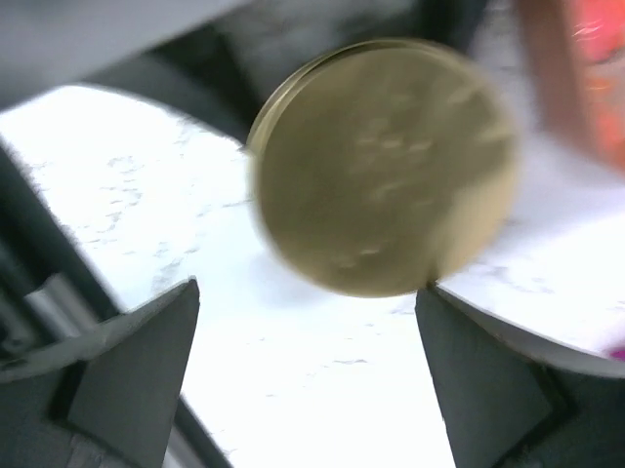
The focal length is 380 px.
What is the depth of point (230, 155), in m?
0.185
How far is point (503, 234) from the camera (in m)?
0.199
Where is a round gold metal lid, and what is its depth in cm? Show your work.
Pixel: (385, 161)
Edge pixels: (265, 225), (500, 108)
Apparent size = sqrt((500 - 265)^2 + (225 - 108)^2) = 263 px
True size: about 7.8 cm
Distance = focal length * true size / apparent size = 380 * 7.8 / 263 = 11.3 cm
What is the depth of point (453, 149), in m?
0.113
